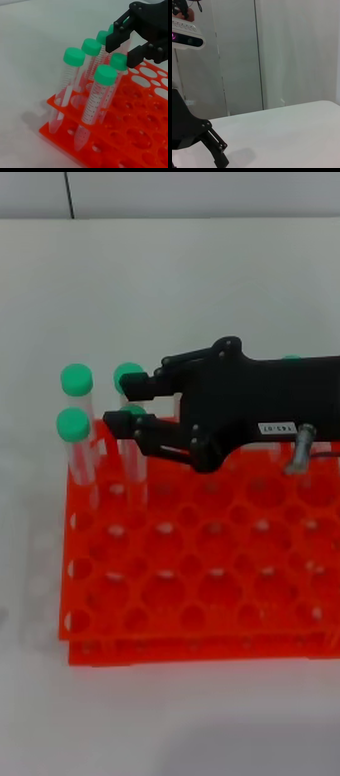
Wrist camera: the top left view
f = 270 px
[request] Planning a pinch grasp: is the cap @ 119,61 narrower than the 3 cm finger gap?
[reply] Yes
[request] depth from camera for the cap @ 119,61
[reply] 28.9 cm, roughly.
